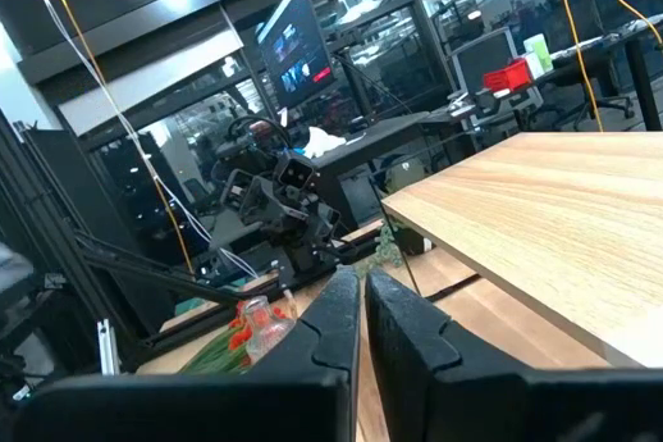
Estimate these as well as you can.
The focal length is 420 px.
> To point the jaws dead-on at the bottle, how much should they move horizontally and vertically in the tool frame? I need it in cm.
7.0 cm to the left, 20.4 cm down
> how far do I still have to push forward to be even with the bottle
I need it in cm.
Approximately 26.0 cm
